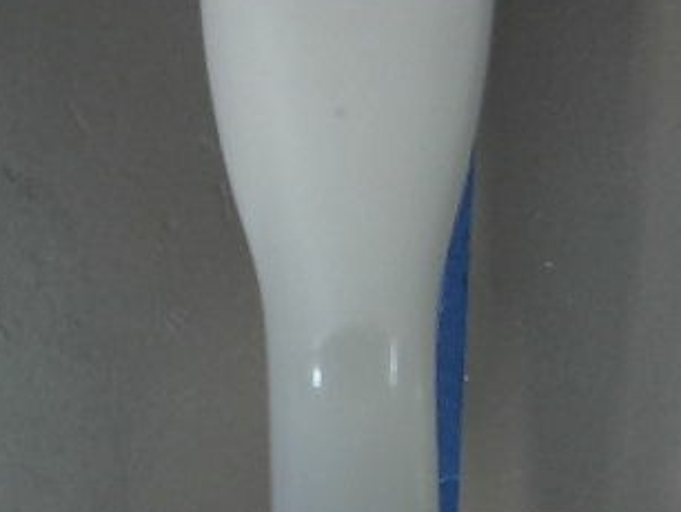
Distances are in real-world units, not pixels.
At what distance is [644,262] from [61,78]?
12.1cm

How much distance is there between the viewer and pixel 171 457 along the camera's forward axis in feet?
0.707

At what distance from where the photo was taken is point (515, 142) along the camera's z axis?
206 mm

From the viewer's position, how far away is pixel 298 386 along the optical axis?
5.59 inches

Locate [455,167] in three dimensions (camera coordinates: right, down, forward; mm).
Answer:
(16, -12, 146)

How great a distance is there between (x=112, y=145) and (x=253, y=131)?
0.224 feet

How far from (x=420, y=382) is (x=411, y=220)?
0.023 metres

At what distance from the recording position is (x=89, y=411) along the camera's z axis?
21.2 cm

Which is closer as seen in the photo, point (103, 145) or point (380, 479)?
point (380, 479)

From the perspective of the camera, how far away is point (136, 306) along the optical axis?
208 mm

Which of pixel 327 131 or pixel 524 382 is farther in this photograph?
pixel 524 382

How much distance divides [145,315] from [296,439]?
0.247 ft

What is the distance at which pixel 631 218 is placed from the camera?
0.694 feet

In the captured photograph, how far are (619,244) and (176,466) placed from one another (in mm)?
103

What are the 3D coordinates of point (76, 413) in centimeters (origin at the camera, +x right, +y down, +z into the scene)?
(-5.5, 3.3, 21.2)

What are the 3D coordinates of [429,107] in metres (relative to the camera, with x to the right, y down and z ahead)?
(0.012, -0.020, 0.139)

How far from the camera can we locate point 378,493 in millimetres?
140

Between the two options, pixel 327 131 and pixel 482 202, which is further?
pixel 482 202

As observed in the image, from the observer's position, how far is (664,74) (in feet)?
0.674

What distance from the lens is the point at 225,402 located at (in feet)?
0.701
